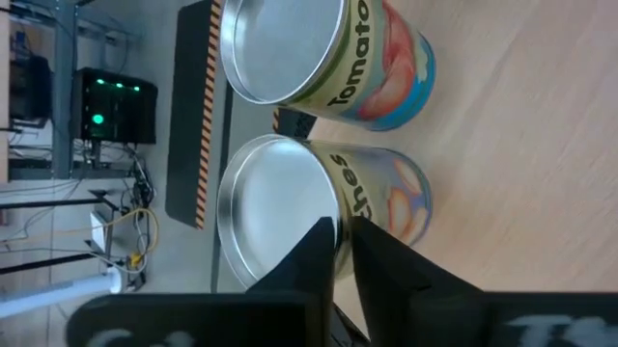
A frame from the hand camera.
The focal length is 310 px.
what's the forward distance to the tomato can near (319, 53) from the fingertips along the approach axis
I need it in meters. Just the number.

0.026

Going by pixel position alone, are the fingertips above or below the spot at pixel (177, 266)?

Above.

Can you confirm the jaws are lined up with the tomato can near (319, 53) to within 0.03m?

No.

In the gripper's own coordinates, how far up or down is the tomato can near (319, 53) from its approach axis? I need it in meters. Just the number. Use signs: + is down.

-0.059

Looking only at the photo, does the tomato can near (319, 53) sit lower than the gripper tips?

No.

